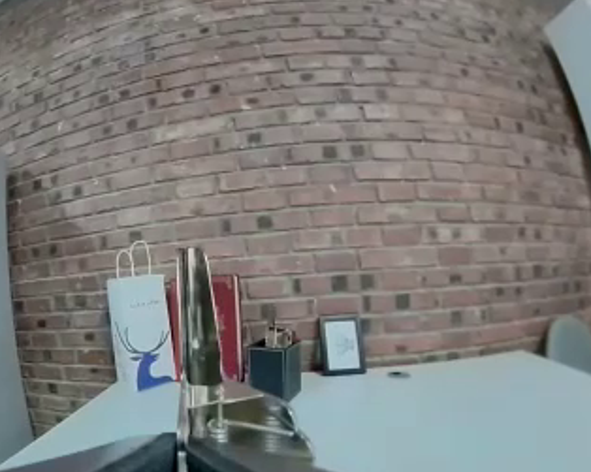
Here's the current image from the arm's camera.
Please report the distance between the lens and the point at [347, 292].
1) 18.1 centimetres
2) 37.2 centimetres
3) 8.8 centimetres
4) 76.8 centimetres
4)
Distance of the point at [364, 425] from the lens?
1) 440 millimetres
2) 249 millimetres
1)
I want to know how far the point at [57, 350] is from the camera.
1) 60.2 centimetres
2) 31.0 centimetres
1)
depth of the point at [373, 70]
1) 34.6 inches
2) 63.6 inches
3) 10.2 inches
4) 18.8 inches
1)
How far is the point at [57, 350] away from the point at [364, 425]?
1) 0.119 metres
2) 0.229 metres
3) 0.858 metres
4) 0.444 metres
3)
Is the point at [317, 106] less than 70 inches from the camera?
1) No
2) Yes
2)
